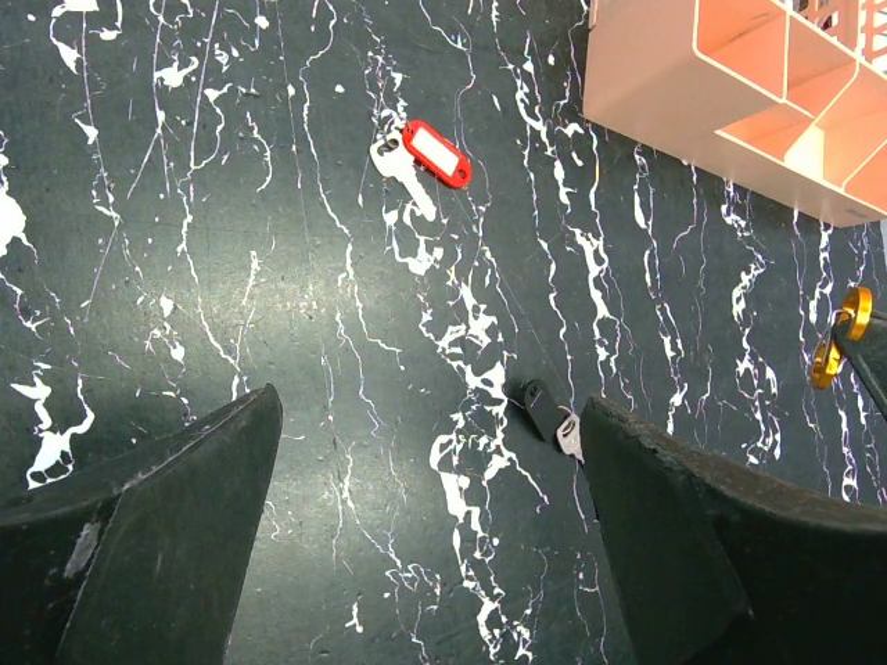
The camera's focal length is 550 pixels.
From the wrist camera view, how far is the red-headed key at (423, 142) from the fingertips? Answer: roughly 20.6 cm
